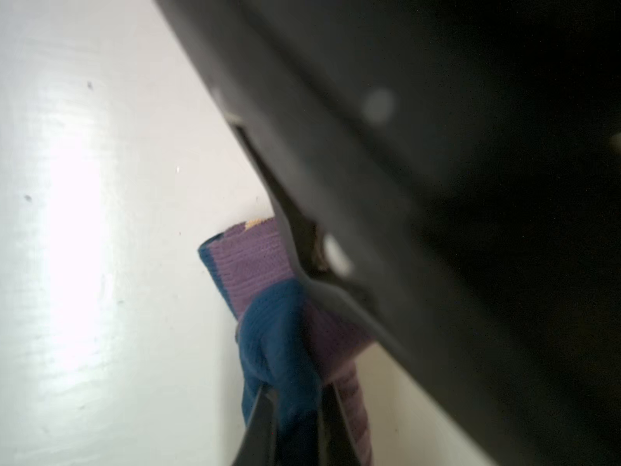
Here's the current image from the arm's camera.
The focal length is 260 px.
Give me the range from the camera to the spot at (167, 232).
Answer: approx. 0.117 m
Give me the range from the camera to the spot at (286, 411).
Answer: approx. 0.073 m
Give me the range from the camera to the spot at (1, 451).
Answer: approx. 0.098 m
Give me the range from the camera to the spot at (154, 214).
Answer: approx. 0.115 m
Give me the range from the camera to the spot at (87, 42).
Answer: approx. 0.104 m
